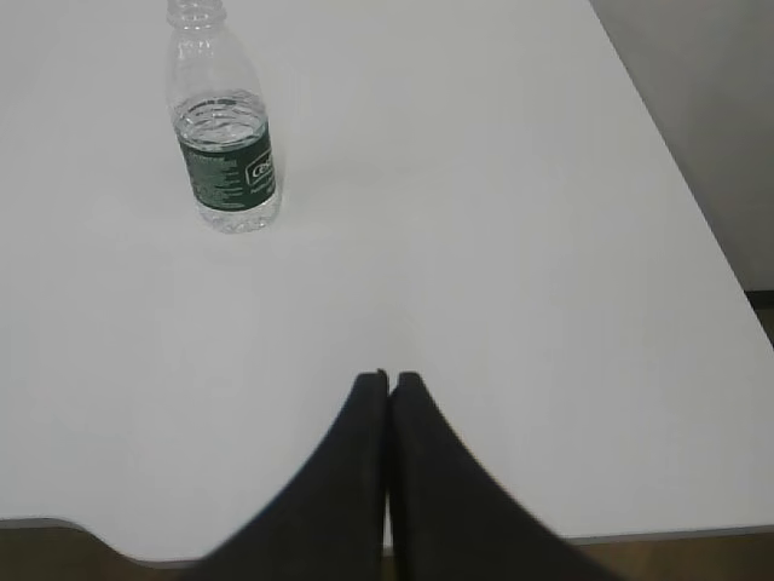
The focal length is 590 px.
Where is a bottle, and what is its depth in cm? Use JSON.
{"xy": [215, 105], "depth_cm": 38.0}
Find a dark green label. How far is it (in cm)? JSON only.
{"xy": [235, 180], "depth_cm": 41.3}
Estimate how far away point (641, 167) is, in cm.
51.0
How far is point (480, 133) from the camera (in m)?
0.53
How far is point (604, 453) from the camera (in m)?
0.35
